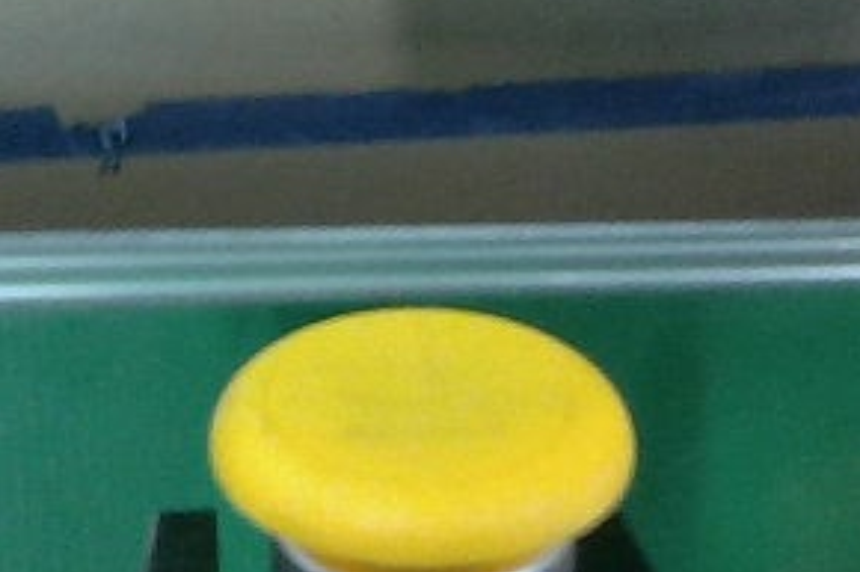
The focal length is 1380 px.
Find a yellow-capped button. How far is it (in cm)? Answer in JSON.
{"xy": [413, 446], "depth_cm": 14.0}
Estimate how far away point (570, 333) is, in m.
0.189
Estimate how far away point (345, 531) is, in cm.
13.3
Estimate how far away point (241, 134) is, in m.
0.251
